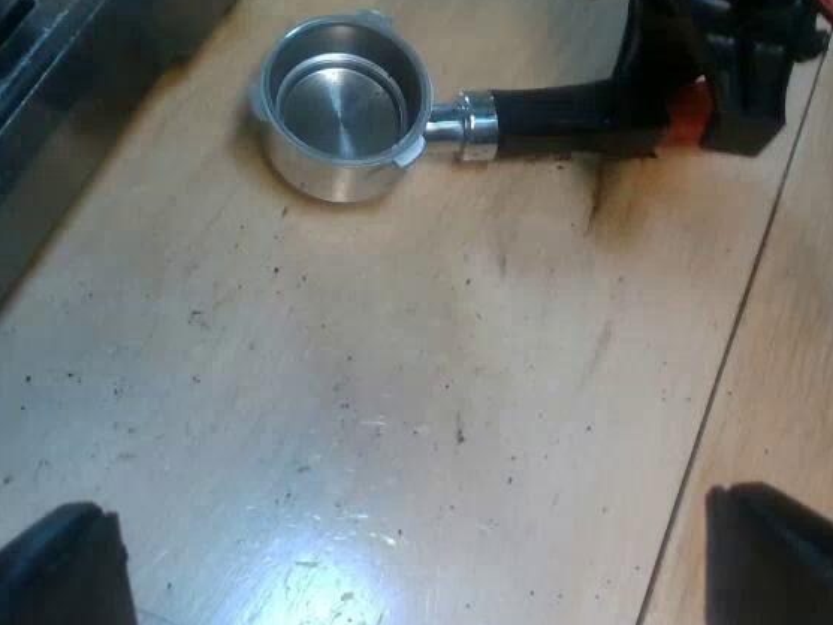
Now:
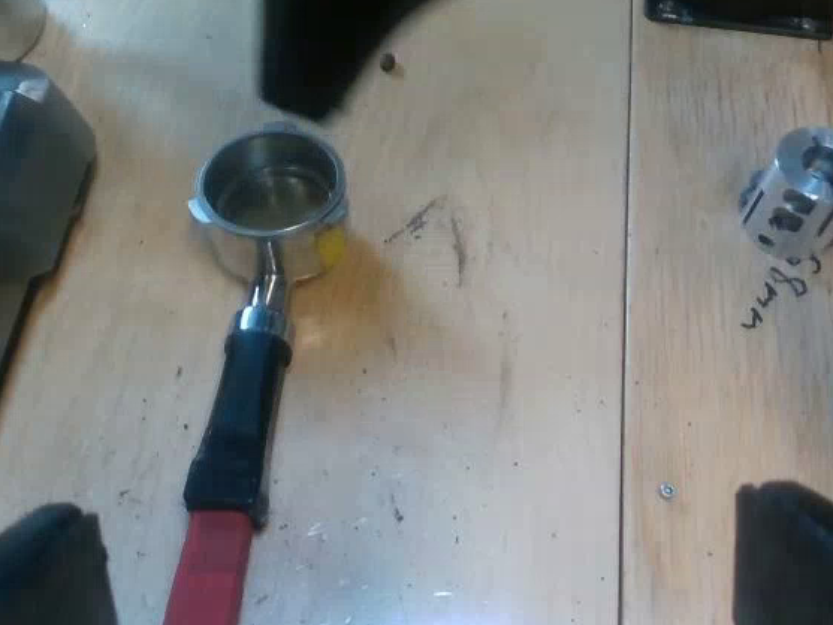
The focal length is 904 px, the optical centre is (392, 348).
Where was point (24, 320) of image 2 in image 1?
[142, 97]
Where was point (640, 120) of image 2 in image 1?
[810, 137]
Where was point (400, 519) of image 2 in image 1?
[460, 440]
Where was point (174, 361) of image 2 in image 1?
[283, 198]
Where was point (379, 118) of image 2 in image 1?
[558, 32]
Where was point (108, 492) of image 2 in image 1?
[180, 307]
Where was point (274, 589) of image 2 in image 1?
[319, 463]
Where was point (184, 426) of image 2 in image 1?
[275, 269]
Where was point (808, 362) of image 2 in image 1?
out of view
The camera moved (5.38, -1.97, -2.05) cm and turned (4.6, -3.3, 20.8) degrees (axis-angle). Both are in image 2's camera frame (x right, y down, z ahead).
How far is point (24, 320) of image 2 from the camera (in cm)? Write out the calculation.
Match in image 1: (142, 97)
Lens distortion: small
Corrected for the turn = (142, 97) rotated by (-4.6, 3.3, -20.8) degrees = (142, 267)
Parallax in x = 142 - 24 = 118 px
Pixels from centre = 142 - 392 = -250 px
Depth = (focal length * move right - pixels from centre * move ahead) / parallax = (904 * 5.38 - (-250) * (-2.05)) / 118 = (4863.52 - 512.5) / 118 = 4351.02 / 118 = 36.9 cm
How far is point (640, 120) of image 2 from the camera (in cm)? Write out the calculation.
Match in image 1: (810, 137)
Lens distortion: small
Corrected for the turn = (810, 137) rotated by (-4.6, 3.3, -20.8) degrees = (773, 63)
Parallax in x = 773 - 640 = 133 px
Pixels from centre = 773 - 392 = 381 px
Depth = (focal length * move right - pixels from centre * move ahead) / parallax = (904 * 5.38 - 381 * (-2.05)) / 133 = (4863.52 - (-781.05)) / 133 = 5644.57 / 133 = 42.4 cm
